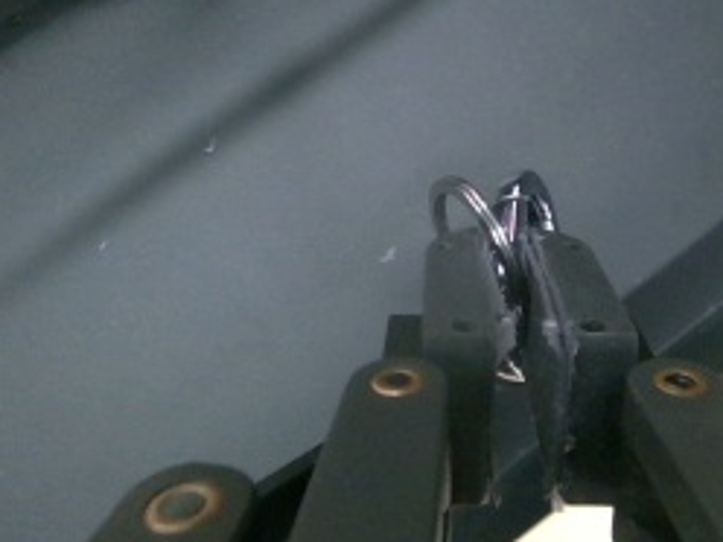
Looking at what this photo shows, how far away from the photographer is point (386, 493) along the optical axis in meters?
0.057

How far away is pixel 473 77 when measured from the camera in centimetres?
14.7

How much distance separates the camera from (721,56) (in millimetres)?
144

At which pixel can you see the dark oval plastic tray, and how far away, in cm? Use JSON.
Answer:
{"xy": [190, 167], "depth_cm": 15.0}

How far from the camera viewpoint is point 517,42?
14.7 centimetres

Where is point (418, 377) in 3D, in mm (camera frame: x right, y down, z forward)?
(7, 12, 73)

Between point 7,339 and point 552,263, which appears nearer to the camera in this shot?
point 552,263

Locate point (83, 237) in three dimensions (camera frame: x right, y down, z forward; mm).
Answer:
(-62, -8, 151)

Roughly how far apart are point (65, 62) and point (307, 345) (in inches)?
3.34

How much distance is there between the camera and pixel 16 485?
0.497 feet

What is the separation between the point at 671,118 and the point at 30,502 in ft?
0.564

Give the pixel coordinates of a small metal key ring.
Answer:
(467,205)

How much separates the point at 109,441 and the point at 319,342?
0.051m

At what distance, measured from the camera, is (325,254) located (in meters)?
0.148

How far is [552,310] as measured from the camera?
86 mm

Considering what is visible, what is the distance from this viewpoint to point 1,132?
0.499 feet

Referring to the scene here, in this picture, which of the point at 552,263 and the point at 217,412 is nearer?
the point at 552,263
